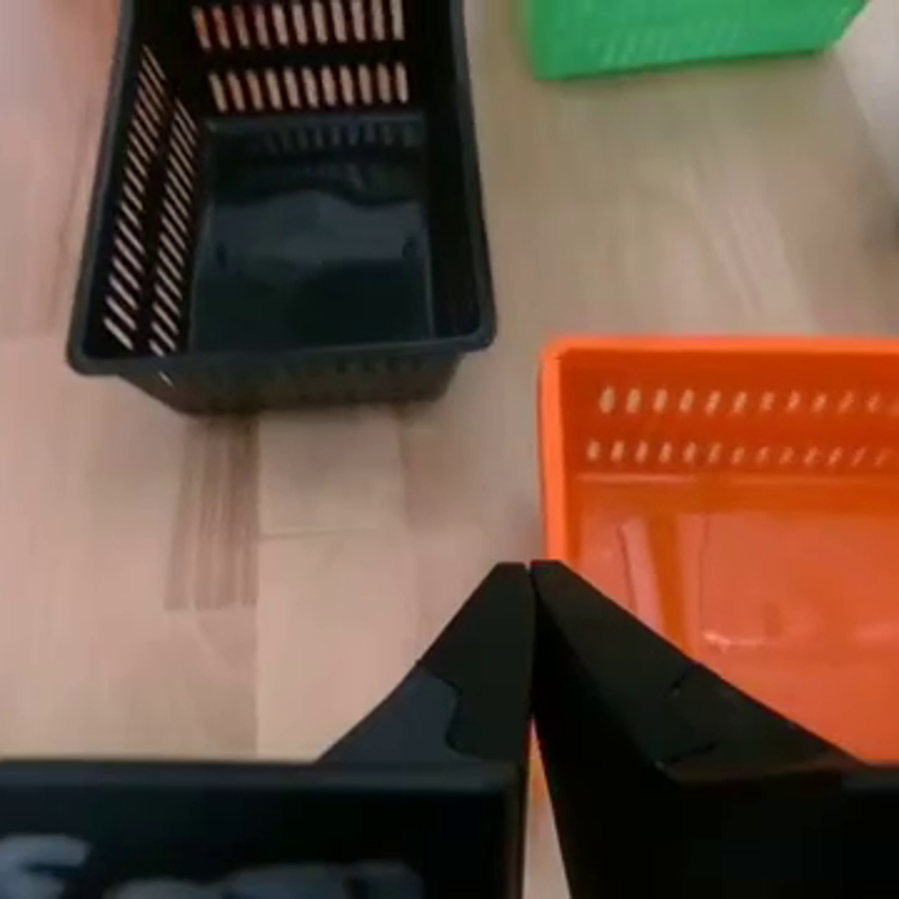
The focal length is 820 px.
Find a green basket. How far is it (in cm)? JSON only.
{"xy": [673, 41], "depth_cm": 31.1}
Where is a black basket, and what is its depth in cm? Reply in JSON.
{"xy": [288, 278], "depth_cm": 27.7}
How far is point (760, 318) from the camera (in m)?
0.271
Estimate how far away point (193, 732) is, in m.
0.218
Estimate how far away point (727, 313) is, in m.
0.272
